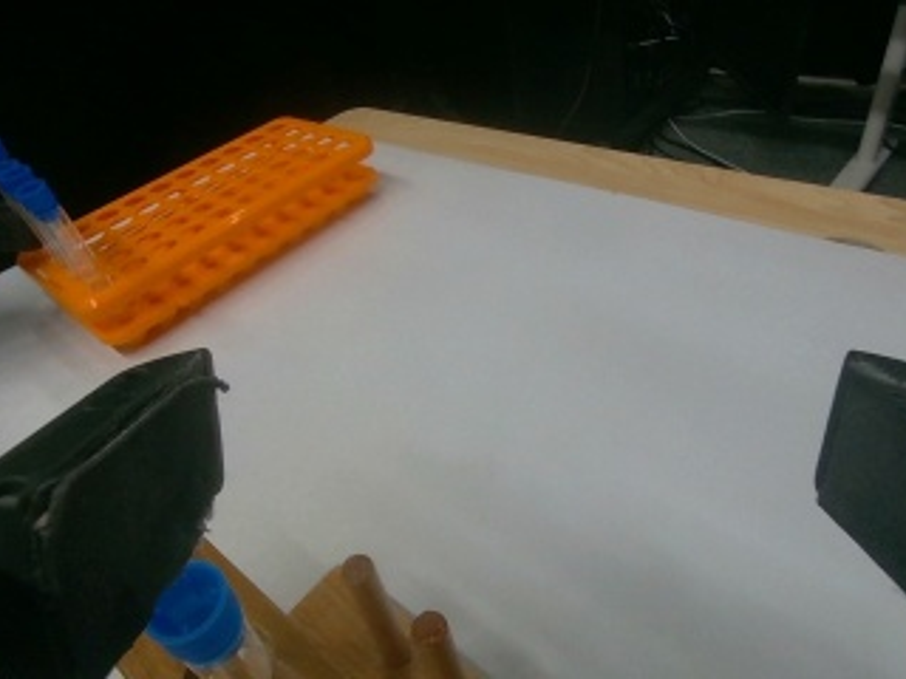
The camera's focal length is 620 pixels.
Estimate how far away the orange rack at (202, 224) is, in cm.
43.9
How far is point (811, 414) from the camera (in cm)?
27.6
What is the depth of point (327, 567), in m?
0.26
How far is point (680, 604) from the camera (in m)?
0.22
